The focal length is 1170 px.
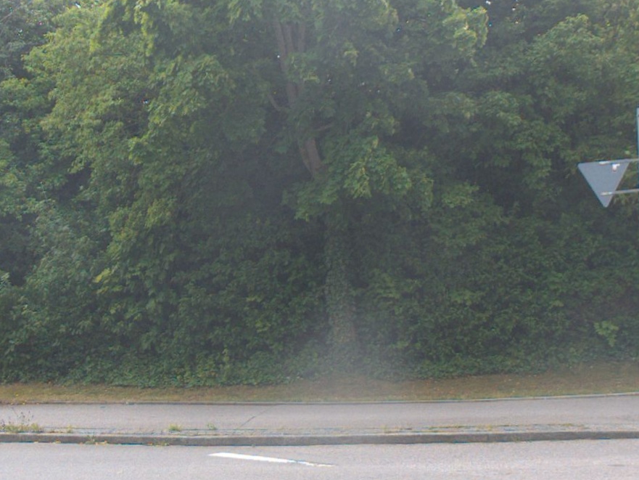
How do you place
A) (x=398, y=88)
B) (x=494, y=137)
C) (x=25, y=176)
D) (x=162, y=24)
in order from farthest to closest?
(x=25, y=176)
(x=494, y=137)
(x=398, y=88)
(x=162, y=24)

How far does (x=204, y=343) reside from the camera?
18381mm

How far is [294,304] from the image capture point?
1806cm

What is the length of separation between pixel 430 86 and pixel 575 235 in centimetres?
323

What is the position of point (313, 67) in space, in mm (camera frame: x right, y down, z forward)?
(-79, -2082, 15018)

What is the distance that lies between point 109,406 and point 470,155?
7.57 meters

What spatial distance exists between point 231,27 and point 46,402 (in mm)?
5863

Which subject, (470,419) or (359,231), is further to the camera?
(359,231)

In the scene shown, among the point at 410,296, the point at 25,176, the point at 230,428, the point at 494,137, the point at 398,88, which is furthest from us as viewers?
the point at 25,176

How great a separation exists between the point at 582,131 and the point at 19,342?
9582 millimetres

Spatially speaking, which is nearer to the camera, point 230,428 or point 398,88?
point 230,428

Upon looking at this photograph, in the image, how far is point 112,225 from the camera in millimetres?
18923

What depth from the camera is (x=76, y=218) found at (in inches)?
796

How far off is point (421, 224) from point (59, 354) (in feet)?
20.4

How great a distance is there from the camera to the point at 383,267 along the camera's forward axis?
1781 centimetres

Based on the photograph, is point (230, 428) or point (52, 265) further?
point (52, 265)

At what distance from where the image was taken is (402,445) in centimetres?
1219

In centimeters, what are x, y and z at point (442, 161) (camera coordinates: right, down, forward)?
(184, -111, 1787)

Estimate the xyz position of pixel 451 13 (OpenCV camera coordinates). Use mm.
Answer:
(1702, -2806, 15617)

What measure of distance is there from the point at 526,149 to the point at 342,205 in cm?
375

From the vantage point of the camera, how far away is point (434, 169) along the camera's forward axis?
18063 mm

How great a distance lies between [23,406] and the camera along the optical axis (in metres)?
16.4

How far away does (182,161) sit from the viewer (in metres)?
18.4
